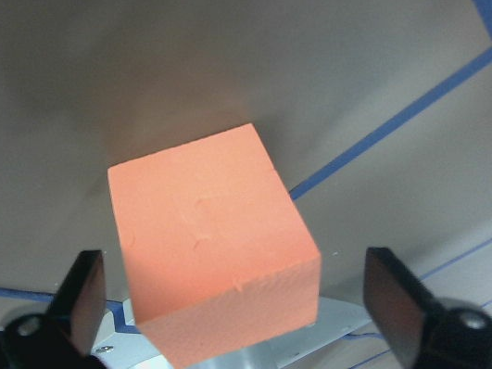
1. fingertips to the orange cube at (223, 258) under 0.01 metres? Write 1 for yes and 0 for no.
0
